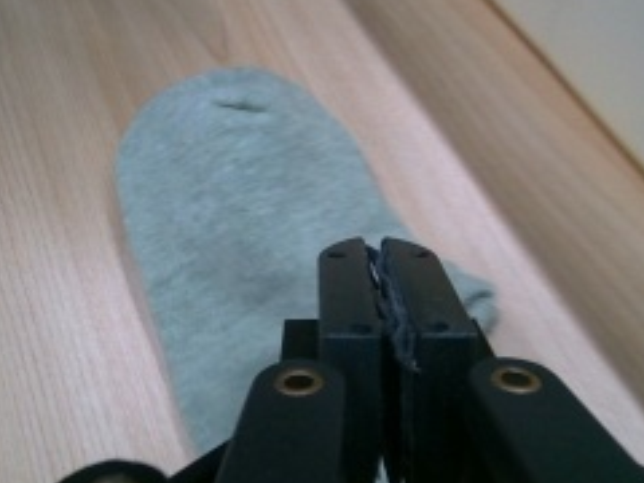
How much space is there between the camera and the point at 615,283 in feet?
0.51

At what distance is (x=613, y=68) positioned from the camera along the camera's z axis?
0.518 ft

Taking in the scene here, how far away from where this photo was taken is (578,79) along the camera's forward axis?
17.4cm

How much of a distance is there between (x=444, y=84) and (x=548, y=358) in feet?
0.30

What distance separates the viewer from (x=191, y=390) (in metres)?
0.15

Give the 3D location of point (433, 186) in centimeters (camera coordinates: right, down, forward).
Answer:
(3.3, -1.6, 17.2)

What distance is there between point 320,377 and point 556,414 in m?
0.03

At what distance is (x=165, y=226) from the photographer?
0.15 m

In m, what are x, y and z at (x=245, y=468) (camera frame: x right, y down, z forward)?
(-0.007, 0.021, 0.054)

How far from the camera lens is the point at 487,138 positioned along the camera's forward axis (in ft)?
0.58

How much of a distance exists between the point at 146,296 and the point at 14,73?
0.333 feet

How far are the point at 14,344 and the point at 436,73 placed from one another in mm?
151

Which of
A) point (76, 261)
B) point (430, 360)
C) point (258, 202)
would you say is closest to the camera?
point (430, 360)

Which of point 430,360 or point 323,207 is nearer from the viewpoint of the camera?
point 430,360

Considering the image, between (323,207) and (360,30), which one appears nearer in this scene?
(323,207)

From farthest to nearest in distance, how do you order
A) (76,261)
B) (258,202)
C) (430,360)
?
(76,261) → (258,202) → (430,360)

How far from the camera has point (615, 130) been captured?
6.63 inches

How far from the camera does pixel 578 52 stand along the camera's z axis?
0.17 meters

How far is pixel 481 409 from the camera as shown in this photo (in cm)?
6.4

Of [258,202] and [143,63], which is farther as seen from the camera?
[143,63]

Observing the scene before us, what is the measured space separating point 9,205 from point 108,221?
0.110 ft

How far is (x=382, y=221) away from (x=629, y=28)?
78mm

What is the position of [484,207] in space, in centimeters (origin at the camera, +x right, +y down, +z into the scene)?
(4.7, -1.0, 16.8)
